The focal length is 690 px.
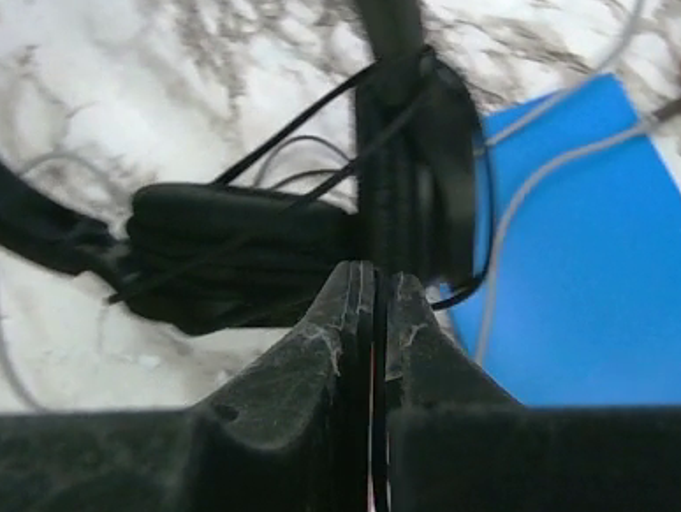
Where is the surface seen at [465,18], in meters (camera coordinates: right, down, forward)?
(0.081, -0.155, 0.434)

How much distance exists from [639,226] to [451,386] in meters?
0.352

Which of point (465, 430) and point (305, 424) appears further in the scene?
point (305, 424)

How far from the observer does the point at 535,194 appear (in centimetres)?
40.3

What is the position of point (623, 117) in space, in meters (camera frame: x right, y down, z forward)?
(0.178, -0.087, 0.413)

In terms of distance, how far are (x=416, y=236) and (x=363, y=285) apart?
0.067 meters

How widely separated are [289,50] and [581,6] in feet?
0.640

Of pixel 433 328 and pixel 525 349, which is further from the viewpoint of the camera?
pixel 525 349

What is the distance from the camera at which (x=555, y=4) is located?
1.421 ft

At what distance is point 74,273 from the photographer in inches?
9.14

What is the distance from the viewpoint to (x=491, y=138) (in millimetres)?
411

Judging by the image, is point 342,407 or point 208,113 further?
point 208,113

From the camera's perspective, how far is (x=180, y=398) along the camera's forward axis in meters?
0.405

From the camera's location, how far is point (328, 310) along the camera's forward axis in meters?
0.117

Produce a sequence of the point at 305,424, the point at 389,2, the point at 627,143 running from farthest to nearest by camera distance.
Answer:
1. the point at 627,143
2. the point at 389,2
3. the point at 305,424

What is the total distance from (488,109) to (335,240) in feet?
0.827

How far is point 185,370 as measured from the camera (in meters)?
0.407

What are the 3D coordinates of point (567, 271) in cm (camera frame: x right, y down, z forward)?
(13.2, 0.9, 39.1)

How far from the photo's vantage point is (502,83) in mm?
426

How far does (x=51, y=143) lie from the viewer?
17.04 inches

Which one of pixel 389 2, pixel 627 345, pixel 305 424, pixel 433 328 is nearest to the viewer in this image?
pixel 305 424

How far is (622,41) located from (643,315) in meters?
0.182

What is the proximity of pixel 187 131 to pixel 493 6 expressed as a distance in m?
0.212
